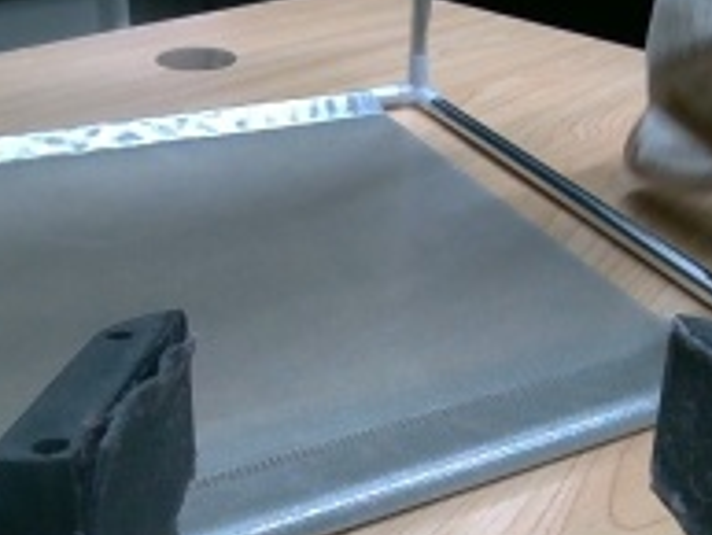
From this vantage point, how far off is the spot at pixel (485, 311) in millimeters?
278
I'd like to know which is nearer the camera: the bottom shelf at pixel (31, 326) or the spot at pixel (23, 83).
bottom shelf at pixel (31, 326)
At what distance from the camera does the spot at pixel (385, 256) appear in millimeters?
307
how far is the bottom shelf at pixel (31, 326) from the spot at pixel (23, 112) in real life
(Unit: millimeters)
200
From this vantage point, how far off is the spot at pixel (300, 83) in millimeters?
477
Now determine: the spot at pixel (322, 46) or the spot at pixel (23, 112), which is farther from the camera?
spot at pixel (322, 46)
